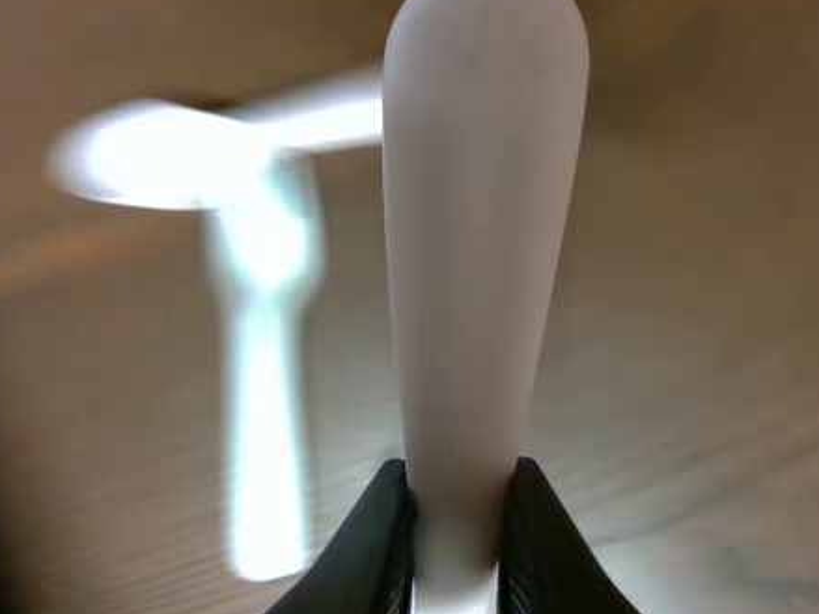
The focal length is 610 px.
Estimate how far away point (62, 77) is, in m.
0.21
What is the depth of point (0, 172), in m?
0.21
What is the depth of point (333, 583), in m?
0.06
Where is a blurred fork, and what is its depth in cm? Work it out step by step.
Location: (263, 379)
Edges: (214, 114), (276, 577)
Span in the image = √((276 − 214)² + (577 − 114)²) = 467 px
True span ≈ 17.3 cm
Depth = focal length × true span / span in the image = 610 × 17.3 / 467 = 22.6 cm
